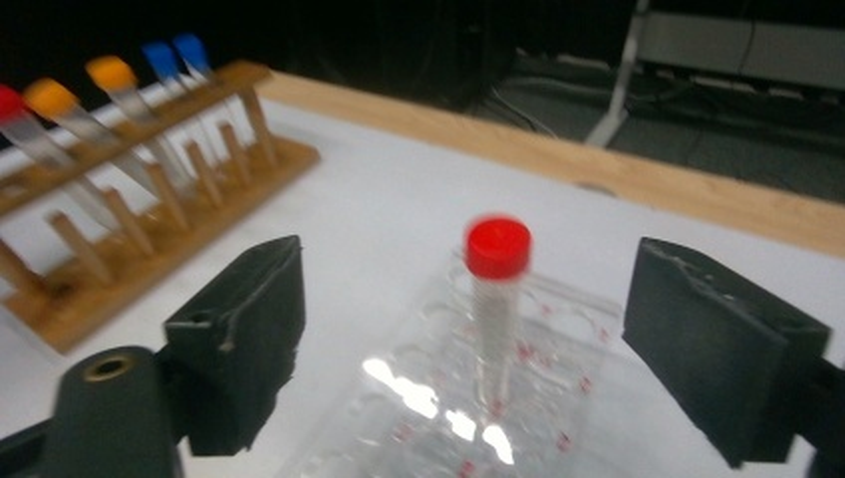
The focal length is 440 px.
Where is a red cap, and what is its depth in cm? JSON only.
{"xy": [501, 234], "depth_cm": 13.5}
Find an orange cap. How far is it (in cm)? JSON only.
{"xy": [110, 72], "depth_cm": 27.2}
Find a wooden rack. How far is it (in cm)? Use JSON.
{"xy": [66, 301], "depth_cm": 27.7}
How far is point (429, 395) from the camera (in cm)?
16.0
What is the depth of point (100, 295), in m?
0.279
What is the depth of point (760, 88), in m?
1.694
